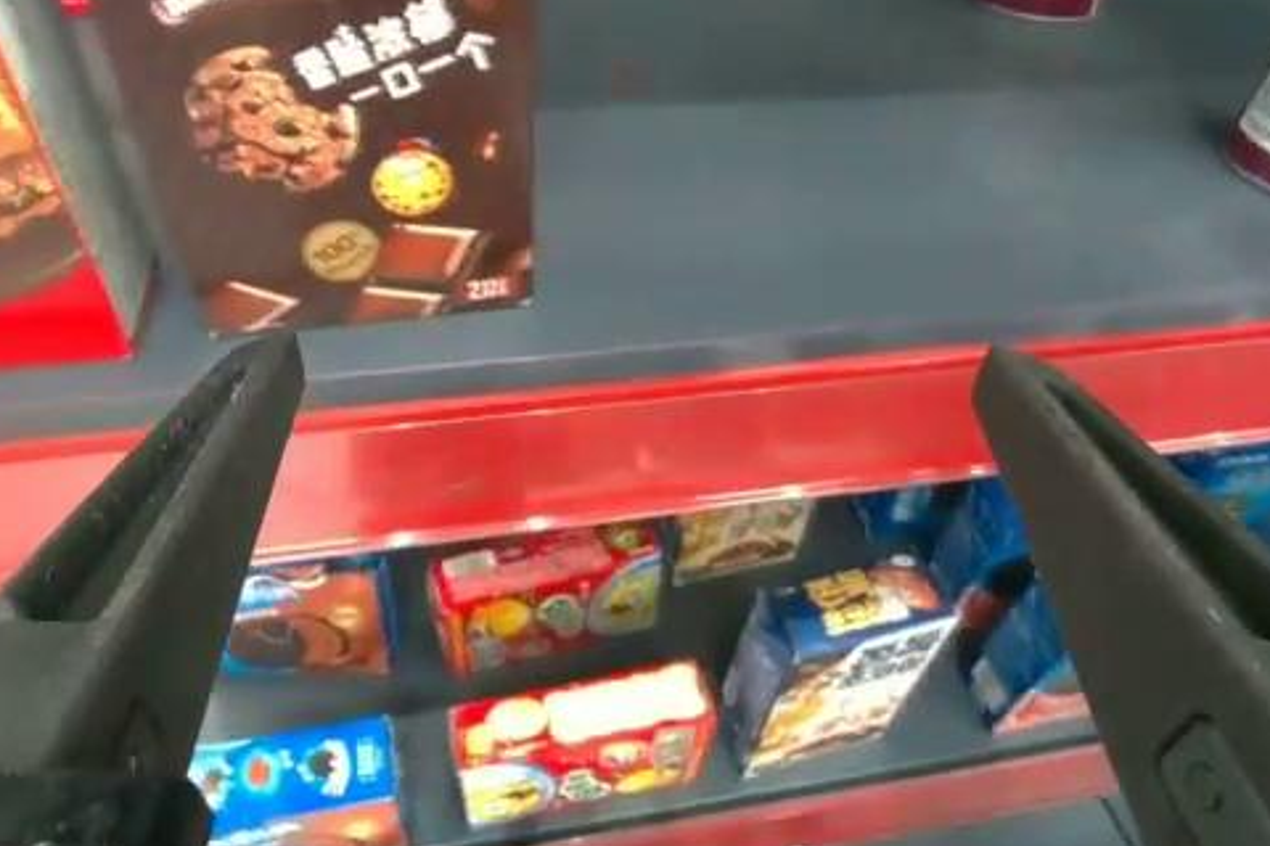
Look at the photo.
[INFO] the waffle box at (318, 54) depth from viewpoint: 18.4 centimetres
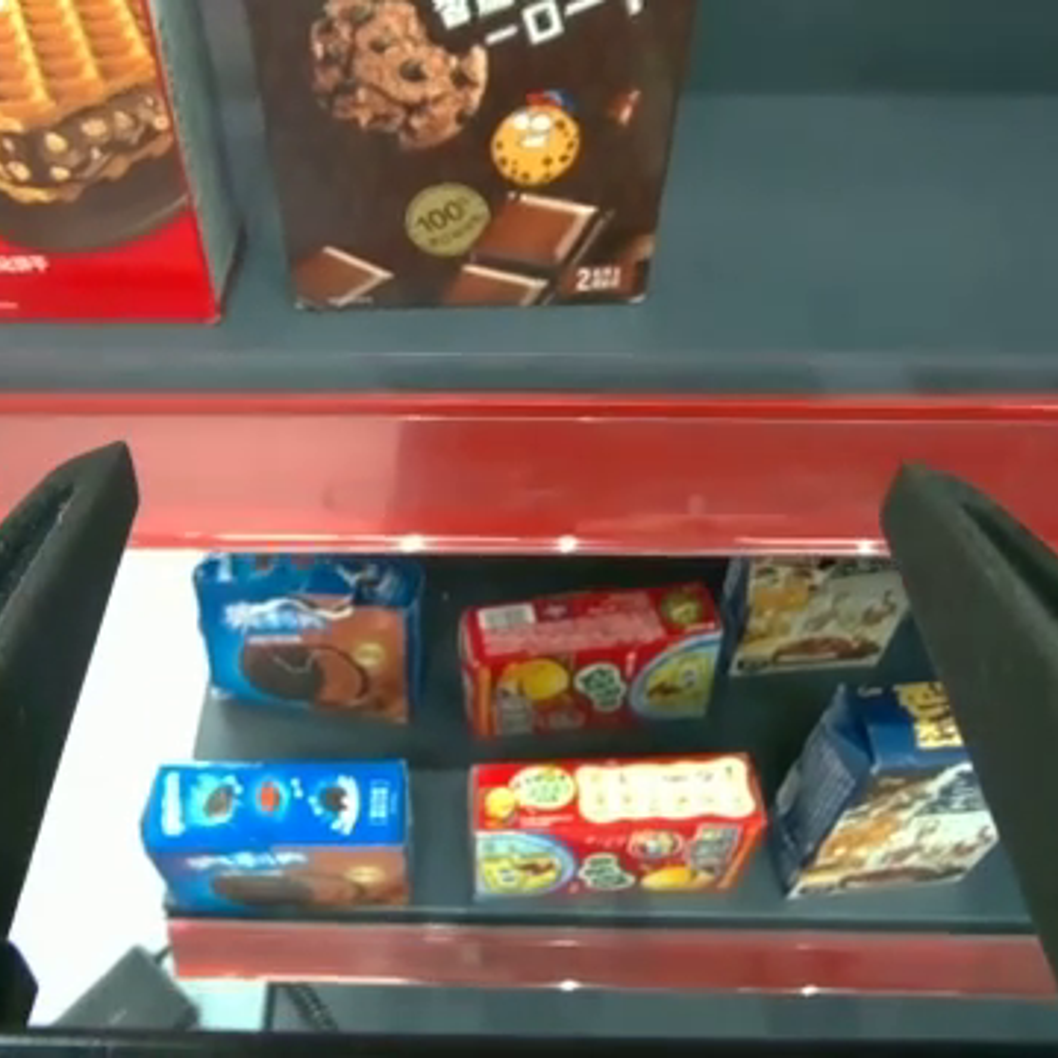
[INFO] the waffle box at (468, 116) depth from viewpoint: 20.2 centimetres
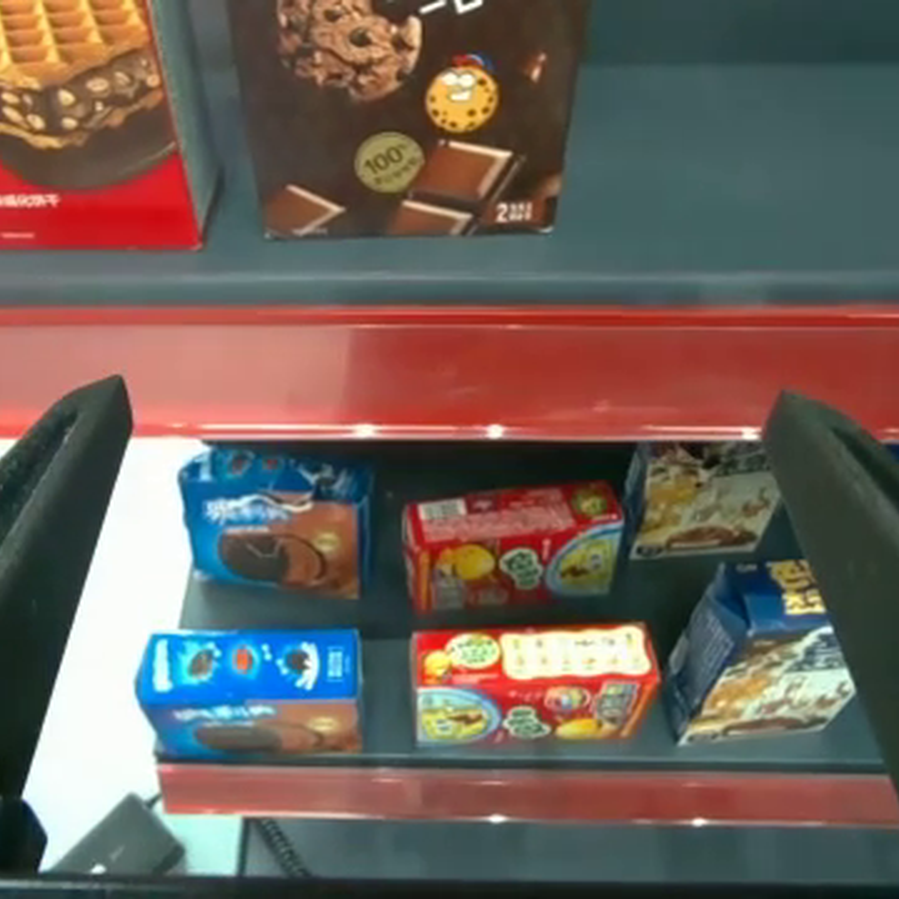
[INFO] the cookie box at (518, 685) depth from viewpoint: 48.2 centimetres
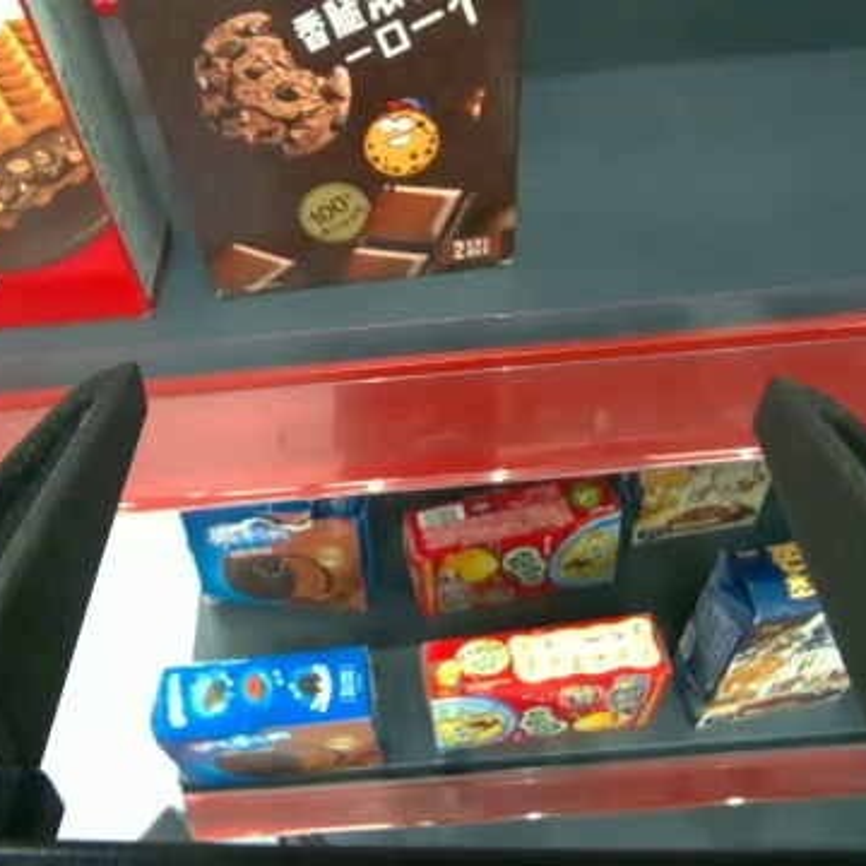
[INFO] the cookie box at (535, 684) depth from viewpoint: 46.7 centimetres
